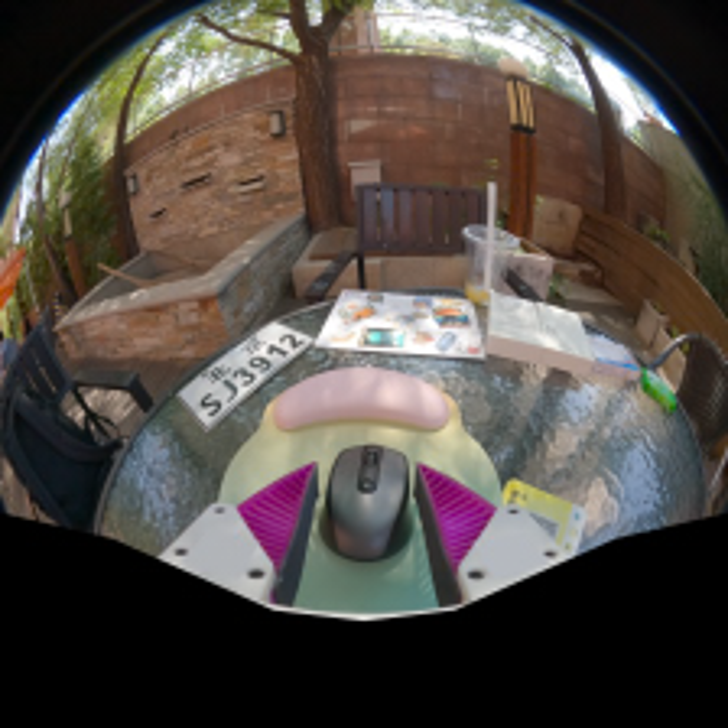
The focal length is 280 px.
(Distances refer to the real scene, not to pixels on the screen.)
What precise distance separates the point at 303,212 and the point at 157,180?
218.6cm

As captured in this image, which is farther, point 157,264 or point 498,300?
point 157,264

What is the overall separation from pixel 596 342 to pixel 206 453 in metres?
0.506

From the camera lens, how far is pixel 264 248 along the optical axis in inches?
71.15

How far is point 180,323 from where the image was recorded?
1423 mm

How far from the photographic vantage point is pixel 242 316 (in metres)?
1.597

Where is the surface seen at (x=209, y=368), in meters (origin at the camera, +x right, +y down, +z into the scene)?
(-0.201, 0.008, 0.331)

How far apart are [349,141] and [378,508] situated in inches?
129.49

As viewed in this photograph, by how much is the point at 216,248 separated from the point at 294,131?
168.0 centimetres

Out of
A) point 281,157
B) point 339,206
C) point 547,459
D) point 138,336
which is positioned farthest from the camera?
point 339,206

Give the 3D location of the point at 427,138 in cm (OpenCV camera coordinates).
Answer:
(67.0, -239.5, 224.8)

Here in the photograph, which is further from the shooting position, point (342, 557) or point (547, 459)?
point (547, 459)

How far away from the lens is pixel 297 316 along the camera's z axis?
0.415 metres

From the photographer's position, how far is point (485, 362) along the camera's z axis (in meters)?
0.316

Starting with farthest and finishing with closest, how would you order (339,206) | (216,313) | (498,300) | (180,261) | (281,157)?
(180,261), (339,206), (281,157), (216,313), (498,300)

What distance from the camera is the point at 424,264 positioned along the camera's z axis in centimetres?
197.8

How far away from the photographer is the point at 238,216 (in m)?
2.682

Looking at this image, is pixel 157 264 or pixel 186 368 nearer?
pixel 186 368

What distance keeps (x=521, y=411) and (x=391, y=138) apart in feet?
10.405

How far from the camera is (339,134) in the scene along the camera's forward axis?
2282mm

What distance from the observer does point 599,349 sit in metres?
0.293

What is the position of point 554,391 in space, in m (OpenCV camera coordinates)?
(0.216, 0.033, 0.270)

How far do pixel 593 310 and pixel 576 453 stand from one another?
2.469m
